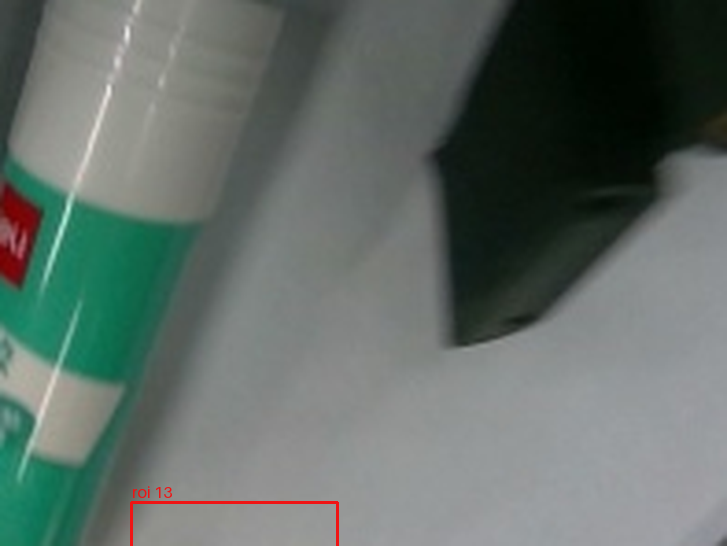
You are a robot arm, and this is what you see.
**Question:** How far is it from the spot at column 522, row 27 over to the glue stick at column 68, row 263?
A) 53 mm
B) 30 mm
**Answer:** A)

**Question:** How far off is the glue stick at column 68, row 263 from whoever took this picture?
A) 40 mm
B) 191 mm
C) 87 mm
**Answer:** C)

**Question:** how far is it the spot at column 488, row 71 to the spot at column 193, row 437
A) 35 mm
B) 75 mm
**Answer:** B)

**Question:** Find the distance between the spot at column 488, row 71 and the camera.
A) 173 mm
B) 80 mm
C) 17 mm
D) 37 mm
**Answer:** B)

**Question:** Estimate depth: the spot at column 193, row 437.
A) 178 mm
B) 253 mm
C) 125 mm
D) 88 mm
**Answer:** C)

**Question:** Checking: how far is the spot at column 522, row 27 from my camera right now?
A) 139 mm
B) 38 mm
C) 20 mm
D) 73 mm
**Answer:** D)

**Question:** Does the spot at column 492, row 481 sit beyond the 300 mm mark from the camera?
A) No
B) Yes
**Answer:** A)

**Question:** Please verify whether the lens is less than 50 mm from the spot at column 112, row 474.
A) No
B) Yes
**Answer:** A)

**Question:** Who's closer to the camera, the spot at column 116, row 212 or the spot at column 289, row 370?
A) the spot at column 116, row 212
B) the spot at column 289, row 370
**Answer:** A)

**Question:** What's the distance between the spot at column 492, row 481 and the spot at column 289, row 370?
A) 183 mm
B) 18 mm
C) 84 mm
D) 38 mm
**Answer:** D)

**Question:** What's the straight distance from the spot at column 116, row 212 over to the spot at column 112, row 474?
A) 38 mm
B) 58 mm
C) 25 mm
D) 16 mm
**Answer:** B)

